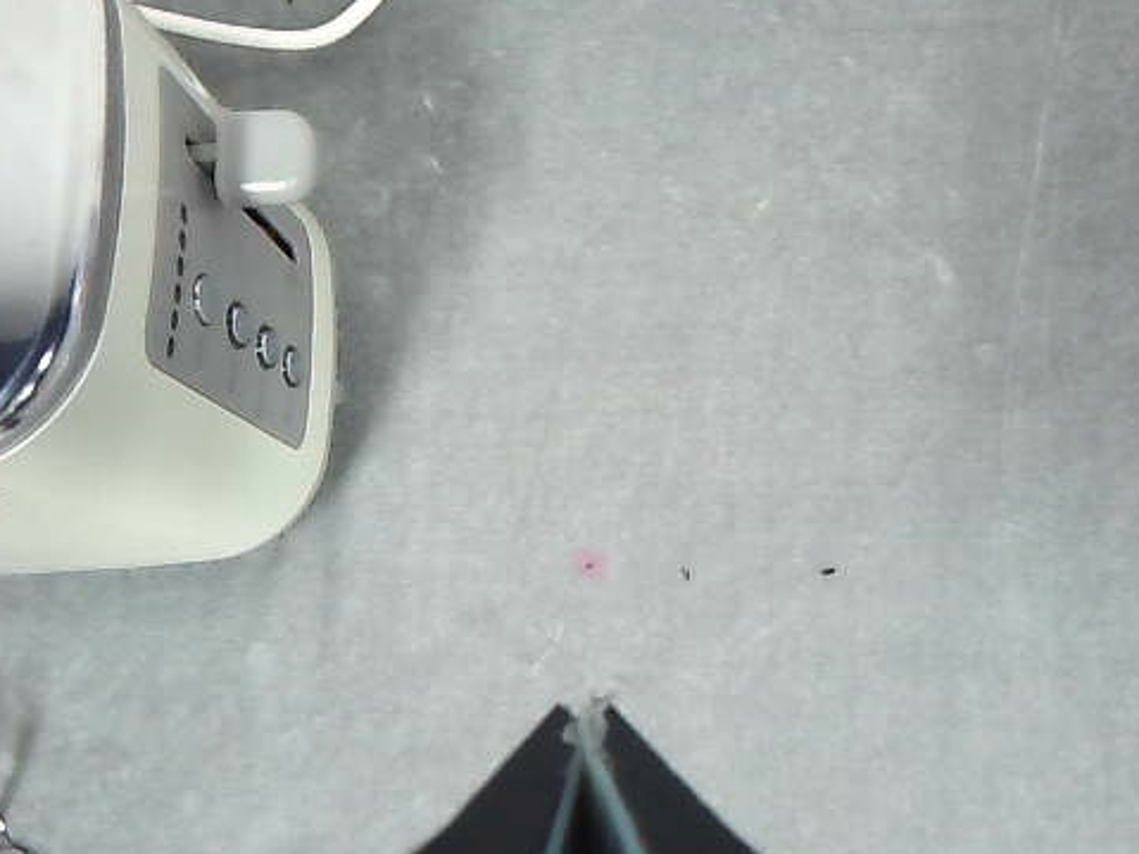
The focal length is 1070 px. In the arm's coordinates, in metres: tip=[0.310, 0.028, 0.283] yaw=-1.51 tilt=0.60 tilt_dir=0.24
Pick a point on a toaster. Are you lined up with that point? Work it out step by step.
Toaster: at (77, 296)
Where the gripper would land if lowered straight down: (682, 747)
Offset right in the image ≈ -0.134 m
Offset up in the image ≈ 0.100 m
Image right, in the arm's axes = (cos(yaw), sin(yaw)) = (cos(-1.51), sin(-1.51)) = (0.061, -0.998)
Image up, in the arm's axes = (-sin(yaw), cos(yaw)) = (0.998, 0.061)
Move = offset right × image right + offset up × image up = -0.134 × (0.061, -0.998) + 0.100 × (0.998, 0.061) = (0.092, 0.140) m
Target = tip + move = (0.310, 0.028) + (0.092, 0.140) = (0.402, 0.168) m
Length of the move = √(0.092² + 0.140²) = 0.168 m
Lined up (within 0.02 m)? 0.168 ≥ 0.02, so no
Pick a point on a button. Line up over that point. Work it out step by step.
Button: at (236, 308)
Where the gripper would land if lowered straight down: (682, 747)
Offset right in the image ≈ -0.128 m
Offset up in the image ≈ 0.126 m
Image right, in the arm's axes = (cos(yaw), sin(yaw)) = (cos(-1.51), sin(-1.51)) = (0.061, -0.998)
Image up, in the arm's axes = (-sin(yaw), cos(yaw)) = (0.998, 0.061)
Move = offset right × image right + offset up × image up = -0.128 × (0.061, -0.998) + 0.126 × (0.998, 0.061) = (0.118, 0.135) m
Target = tip + move = (0.310, 0.028) + (0.118, 0.135) = (0.428, 0.163) m
Length of the move = √(0.118² + 0.135²) = 0.179 m
Lined up before moving (within 0.02 m)? 0.179 ≥ 0.02, so no
